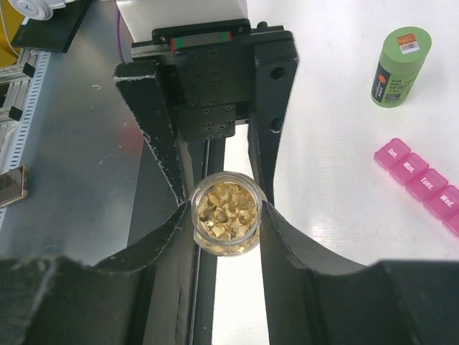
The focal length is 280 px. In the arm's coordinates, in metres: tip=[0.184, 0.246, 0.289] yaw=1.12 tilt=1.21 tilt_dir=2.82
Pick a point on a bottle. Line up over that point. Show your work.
Bottle: at (407, 46)
Where the gripper would land: (227, 209)
Error right in the picture ≈ 0.160 m
Error up in the picture ≈ 0.212 m
Picture right, in the arm's axes = (cos(yaw), sin(yaw)) = (cos(1.12), sin(1.12)) = (0.436, 0.900)
Picture up, in the arm's axes = (-sin(yaw), cos(yaw)) = (-0.900, 0.436)
Move = error right × picture right + error up × picture up = 0.160 × (0.436, 0.900) + 0.212 × (-0.900, 0.436) = (-0.121, 0.236) m
Target = tip + move = (0.184, 0.246) + (-0.121, 0.236) = (0.063, 0.482) m
Distance to move = √((-0.121)² + 0.236²) = 0.265 m
Lined up to begin with (within 0.02 m)? 0.265 ≥ 0.02, so no
